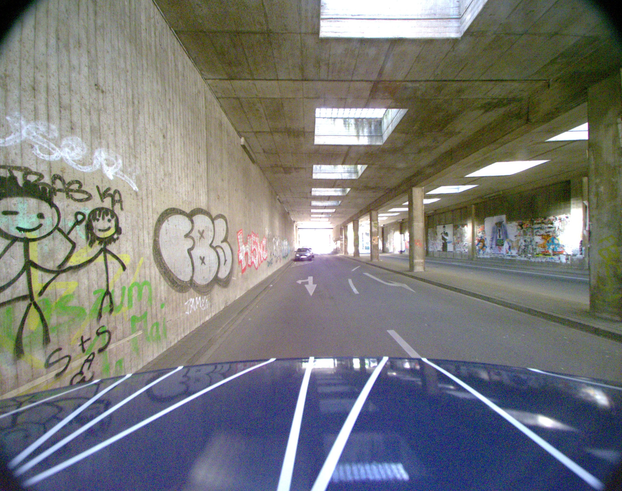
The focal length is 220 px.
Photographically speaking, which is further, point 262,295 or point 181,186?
point 262,295

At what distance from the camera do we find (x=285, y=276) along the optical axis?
481 inches

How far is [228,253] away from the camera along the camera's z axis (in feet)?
18.6

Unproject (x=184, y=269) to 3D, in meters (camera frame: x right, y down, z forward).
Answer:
(-2.17, 0.36, 3.70)

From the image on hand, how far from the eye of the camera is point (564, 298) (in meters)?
6.08

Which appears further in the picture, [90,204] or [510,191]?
[510,191]

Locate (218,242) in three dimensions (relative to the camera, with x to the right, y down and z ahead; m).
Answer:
(-2.19, -0.13, 5.09)

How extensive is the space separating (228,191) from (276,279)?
18.8 feet

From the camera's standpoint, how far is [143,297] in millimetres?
2779

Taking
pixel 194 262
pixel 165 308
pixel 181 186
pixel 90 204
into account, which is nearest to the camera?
pixel 90 204

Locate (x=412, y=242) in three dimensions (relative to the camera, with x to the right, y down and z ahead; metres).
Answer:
(4.86, -0.25, 10.55)

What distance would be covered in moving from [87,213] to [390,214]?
27.0 meters

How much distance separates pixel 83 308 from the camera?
2044 millimetres

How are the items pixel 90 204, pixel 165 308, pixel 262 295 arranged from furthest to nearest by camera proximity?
pixel 262 295 > pixel 165 308 > pixel 90 204

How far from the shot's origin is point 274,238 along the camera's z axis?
13012mm

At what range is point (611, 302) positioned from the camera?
3.61 meters

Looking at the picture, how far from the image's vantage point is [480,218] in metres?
17.0

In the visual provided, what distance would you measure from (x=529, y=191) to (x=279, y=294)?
15913 mm

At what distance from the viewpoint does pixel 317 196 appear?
1481 centimetres

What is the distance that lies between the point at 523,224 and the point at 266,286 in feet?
52.8

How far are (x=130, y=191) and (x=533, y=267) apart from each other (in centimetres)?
1836

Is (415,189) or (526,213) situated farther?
(526,213)

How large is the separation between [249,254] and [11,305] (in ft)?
20.0
